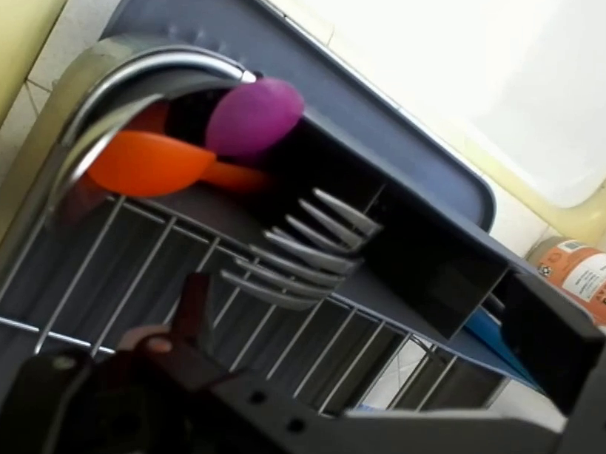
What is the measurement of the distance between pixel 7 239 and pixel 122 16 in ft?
0.391

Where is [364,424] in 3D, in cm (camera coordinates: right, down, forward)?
(1.0, 3.4, 9.3)

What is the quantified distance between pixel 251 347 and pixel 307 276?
17.8 centimetres

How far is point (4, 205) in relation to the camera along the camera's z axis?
28.3 centimetres

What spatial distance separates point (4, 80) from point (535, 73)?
0.400m

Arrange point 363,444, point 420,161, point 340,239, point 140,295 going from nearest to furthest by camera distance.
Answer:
point 363,444, point 340,239, point 140,295, point 420,161

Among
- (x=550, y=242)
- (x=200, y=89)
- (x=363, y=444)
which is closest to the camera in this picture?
(x=363, y=444)

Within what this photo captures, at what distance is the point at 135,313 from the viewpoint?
314 mm

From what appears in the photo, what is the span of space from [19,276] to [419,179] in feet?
0.819

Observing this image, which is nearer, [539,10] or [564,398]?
[564,398]

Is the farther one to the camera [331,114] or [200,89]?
[331,114]

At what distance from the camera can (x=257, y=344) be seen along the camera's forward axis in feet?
1.183

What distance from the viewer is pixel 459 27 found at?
0.412 meters

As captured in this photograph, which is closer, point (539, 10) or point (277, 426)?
point (277, 426)

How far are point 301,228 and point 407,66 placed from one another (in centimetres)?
24.7

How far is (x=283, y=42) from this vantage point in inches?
11.30

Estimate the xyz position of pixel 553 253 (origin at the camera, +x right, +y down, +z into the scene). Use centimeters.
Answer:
(22.1, 2.4, 50.7)

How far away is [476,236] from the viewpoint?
0.802 ft

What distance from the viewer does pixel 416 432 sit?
93 millimetres

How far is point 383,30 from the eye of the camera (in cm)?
37.6

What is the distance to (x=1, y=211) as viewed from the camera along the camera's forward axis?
0.283 metres

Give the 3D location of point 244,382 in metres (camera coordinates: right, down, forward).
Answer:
(-0.010, 0.027, 0.094)

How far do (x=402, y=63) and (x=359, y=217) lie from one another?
23.5 centimetres
